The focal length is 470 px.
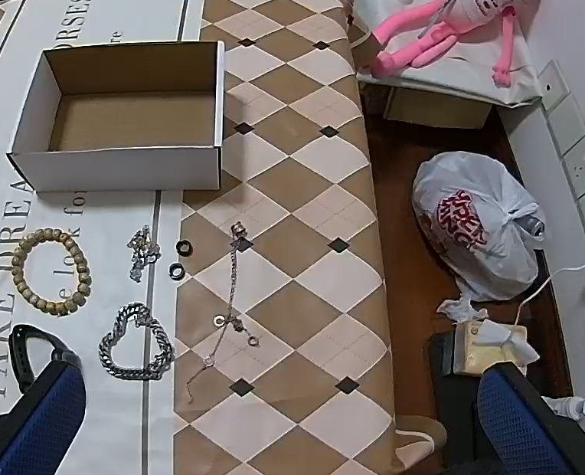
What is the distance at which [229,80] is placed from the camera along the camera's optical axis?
1.560 ft

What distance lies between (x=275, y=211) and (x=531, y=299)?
0.701 metres

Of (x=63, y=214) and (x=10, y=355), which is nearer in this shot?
(x=10, y=355)

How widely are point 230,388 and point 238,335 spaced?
0.142 feet

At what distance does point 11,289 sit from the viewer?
0.362 metres

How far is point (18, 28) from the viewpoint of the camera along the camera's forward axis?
477 millimetres

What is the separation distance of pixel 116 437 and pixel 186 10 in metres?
0.469

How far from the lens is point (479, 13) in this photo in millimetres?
831

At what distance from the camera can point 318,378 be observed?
36.9cm

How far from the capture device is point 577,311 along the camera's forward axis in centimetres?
76.2

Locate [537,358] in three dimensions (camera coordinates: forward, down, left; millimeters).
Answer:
(738, 216, -435)

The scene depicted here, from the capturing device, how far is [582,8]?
0.651 meters

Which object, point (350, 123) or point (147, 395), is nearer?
point (147, 395)

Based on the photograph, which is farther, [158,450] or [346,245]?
[346,245]

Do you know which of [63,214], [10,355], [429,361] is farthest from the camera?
[429,361]

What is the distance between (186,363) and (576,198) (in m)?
0.746

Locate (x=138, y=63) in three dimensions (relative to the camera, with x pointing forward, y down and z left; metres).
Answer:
(0.418, -0.169, 0.148)

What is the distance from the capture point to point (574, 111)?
28.74 inches

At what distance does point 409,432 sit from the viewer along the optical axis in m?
0.415

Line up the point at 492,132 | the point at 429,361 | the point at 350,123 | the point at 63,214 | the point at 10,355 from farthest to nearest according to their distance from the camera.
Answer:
the point at 492,132
the point at 429,361
the point at 350,123
the point at 63,214
the point at 10,355

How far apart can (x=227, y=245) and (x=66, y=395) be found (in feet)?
1.008

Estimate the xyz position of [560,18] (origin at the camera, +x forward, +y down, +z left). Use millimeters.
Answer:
(720, -413, -512)

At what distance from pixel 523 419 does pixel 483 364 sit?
754 millimetres
